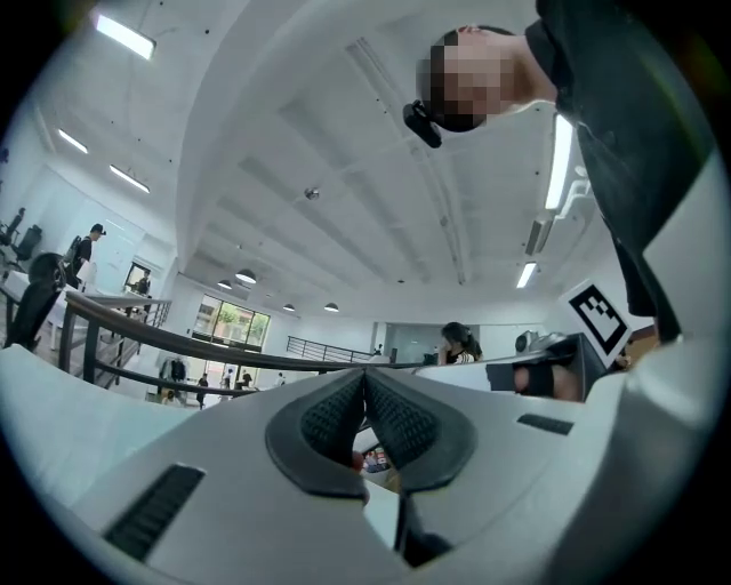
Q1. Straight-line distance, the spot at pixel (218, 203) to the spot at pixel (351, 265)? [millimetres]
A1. 3710

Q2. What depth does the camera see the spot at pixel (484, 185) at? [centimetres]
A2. 192.6

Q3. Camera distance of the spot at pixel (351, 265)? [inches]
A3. 193.3

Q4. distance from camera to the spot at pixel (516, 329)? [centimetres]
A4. 356.1

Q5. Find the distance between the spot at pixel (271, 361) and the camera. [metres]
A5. 0.925

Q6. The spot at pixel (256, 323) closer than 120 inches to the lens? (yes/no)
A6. no

